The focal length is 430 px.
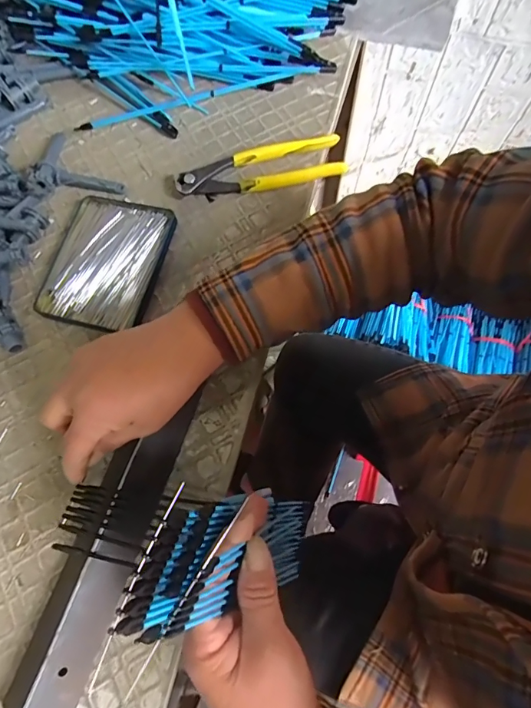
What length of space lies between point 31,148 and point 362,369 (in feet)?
1.524

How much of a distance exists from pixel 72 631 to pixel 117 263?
0.294 metres

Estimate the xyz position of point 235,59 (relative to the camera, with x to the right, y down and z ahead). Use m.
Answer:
(-0.031, -0.304, 0.444)

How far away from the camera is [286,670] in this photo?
8.75 inches

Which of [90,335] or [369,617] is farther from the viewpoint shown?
[369,617]

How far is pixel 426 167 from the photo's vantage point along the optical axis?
0.277 metres

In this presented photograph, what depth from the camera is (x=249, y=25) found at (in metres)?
0.425

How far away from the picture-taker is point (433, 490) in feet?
1.427

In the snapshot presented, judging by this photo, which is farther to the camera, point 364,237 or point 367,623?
point 367,623

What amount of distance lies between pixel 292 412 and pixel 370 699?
0.335m

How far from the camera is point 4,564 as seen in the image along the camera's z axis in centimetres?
32.2

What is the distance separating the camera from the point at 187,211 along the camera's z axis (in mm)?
419

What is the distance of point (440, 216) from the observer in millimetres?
269

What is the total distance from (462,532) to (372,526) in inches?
17.34

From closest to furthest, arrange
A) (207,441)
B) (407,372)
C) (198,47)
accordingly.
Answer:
1. (207,441)
2. (198,47)
3. (407,372)

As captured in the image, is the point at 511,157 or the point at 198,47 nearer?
the point at 511,157

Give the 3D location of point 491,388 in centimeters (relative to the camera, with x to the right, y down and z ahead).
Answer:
(27.3, 4.2, 51.8)

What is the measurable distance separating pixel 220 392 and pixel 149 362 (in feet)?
0.325

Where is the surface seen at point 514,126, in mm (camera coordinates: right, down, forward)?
(412, -377, 710)

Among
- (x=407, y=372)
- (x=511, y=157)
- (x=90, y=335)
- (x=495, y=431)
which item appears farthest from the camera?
(x=407, y=372)

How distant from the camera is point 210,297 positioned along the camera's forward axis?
27.9 cm

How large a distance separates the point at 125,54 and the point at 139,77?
23mm

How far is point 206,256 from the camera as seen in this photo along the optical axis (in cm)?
40.2
